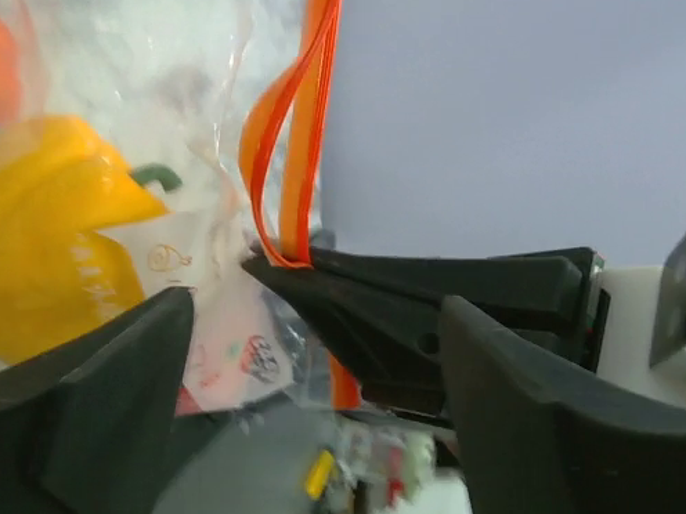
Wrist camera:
The spot at [405, 252] vs the spot at [645, 377]: is the first one nearer the camera? (yes/no)
Answer:
no
I'd like the distance from the camera to the spot at [64, 86]. Report lengths in cm. Round it.
Answer:
It's roughly 34 centimetres from the lens.
Can you tell me which is farther away, the spot at [416, 143] or the spot at [405, 405]?
Answer:
The spot at [416, 143].
How far from the camera would you say the spot at [553, 499] is in cm? Round it.
Answer:
About 7 centimetres from the camera.
Range to the spot at [365, 201] in cm? Round it.
Answer:
About 85 centimetres from the camera.
How far apart are the spot at [645, 377] and the spot at [553, 499] in real space, point to point in cm? Round it.
Answer:
approx 11 centimetres
